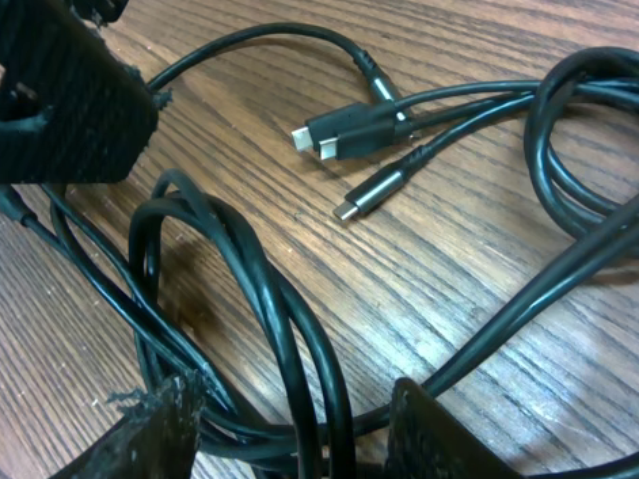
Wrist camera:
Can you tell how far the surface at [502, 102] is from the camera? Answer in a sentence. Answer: Its depth is about 17.3 centimeters.
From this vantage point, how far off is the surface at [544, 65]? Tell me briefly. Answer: Maybe 18.1 centimeters.
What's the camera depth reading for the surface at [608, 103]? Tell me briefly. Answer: Depth: 16.5 centimeters.
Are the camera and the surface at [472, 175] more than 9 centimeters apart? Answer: yes
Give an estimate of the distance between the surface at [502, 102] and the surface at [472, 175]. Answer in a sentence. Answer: They're about 3.3 centimeters apart.
